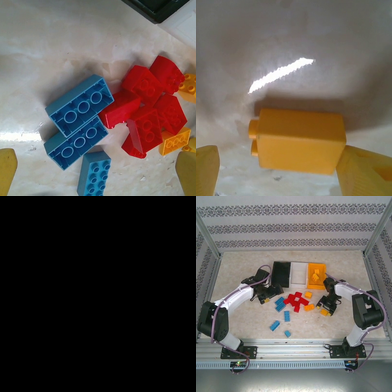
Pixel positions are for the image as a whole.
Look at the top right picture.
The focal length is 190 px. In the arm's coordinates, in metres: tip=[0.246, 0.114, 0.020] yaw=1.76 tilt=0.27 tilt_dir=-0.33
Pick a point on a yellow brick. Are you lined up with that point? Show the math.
Yellow brick: pixel (298, 139)
Going straight down, the gripper lands at: (277, 154)
Gap right in the image ≈ 0.009 m
Gap up in the image ≈ 0.017 m
Image right, in the arm's axes = (cos(yaw), sin(yaw)) = (cos(1.76), sin(1.76)) = (-0.188, 0.982)
Image up, in the arm's axes = (-sin(yaw), cos(yaw)) = (-0.982, -0.188)
Move = gap right × image right + gap up × image up = 0.009 × (-0.188, 0.982) + 0.017 × (-0.982, -0.188) = (-0.018, 0.006) m
New position = tip + move = (0.246, 0.114) + (-0.018, 0.006) = (0.228, 0.120) m
Distance to move = √((-0.018)² + 0.006²) = 0.019 m
Lined up (within 0.02 m)? 0.019 < 0.02, so yes
